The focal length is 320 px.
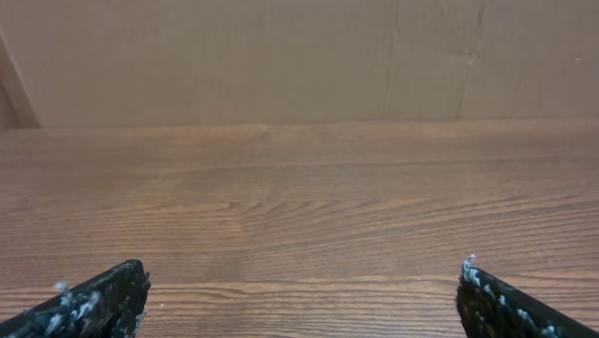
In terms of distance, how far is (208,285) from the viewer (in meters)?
0.298

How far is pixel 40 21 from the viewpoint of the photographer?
21.01 inches

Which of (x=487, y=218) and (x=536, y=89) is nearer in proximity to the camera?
(x=487, y=218)

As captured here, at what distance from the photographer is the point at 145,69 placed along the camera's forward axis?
57.5 cm

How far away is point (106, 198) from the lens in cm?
42.3

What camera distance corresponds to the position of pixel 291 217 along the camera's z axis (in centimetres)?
37.7

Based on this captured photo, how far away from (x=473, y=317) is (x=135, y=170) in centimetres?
49.2

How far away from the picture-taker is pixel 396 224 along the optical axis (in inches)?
14.22

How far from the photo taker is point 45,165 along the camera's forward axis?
502 millimetres

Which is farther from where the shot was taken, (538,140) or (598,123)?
(598,123)

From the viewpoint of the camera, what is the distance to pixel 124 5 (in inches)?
20.54

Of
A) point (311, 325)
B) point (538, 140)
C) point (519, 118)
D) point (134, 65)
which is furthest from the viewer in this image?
point (519, 118)

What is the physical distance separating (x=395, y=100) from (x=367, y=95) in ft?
0.178

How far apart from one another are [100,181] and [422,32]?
560 mm

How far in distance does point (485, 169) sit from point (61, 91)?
73.4 cm

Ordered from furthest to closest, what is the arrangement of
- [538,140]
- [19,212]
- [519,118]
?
[519,118], [538,140], [19,212]

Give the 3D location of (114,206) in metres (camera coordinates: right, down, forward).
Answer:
(-0.232, 0.047, 0.407)

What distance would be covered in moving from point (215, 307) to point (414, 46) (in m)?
0.512

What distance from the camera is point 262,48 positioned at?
0.556 metres

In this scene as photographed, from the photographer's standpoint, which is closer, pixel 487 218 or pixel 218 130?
pixel 487 218

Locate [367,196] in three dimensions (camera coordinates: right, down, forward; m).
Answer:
(0.087, 0.035, 0.410)

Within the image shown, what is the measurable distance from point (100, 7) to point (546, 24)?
0.748m

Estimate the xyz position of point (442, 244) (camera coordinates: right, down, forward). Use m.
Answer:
(0.150, 0.079, 0.331)
